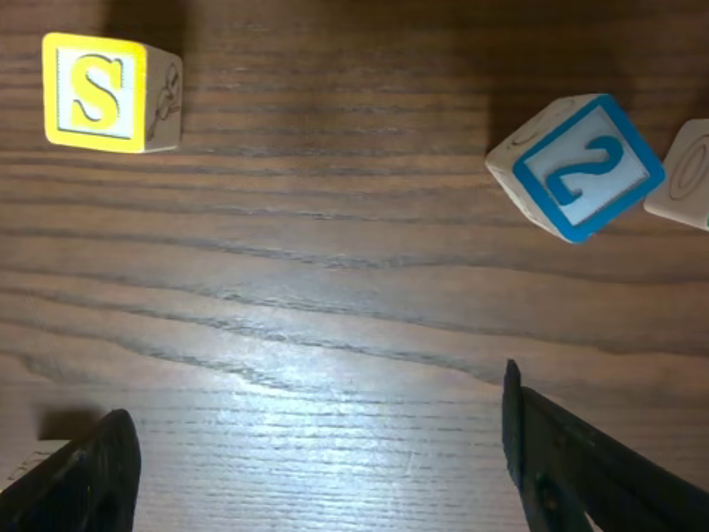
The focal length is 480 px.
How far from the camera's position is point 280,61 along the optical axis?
0.153 m

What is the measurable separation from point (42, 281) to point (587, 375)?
0.207 m

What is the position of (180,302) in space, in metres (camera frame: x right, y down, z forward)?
(-0.066, 0.014, 0.176)

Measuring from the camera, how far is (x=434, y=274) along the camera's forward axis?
0.173 meters

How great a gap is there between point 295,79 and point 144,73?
0.157 feet

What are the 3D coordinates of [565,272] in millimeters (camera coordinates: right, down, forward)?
(72, 2, 173)

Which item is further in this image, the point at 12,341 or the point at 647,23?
the point at 12,341

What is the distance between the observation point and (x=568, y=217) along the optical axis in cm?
13.6

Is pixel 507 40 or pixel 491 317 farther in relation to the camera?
pixel 491 317

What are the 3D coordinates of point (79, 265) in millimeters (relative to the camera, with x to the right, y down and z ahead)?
(-104, 0, 172)

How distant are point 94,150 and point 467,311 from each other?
0.471ft

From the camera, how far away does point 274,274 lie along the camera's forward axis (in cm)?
17.3

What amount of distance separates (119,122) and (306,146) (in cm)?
5.9

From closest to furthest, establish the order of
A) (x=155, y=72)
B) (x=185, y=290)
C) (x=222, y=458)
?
1. (x=155, y=72)
2. (x=185, y=290)
3. (x=222, y=458)

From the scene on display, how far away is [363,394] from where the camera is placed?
0.611 feet

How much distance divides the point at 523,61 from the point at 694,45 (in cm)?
4.9

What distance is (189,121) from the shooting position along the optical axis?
158mm

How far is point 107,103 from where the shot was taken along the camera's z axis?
0.127 meters

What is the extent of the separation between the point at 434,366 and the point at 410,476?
50 mm

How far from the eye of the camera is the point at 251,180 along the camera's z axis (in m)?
0.163

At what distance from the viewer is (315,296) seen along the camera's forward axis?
175mm

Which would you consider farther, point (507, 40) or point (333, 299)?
point (333, 299)

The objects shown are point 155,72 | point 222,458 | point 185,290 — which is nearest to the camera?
point 155,72
